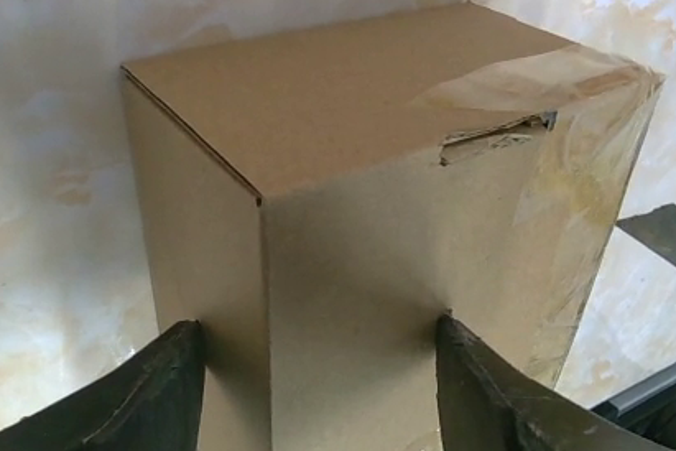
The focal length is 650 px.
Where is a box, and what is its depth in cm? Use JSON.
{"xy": [359, 180], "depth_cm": 10.3}
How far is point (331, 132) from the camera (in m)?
0.11
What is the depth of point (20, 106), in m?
0.13
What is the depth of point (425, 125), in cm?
11.4
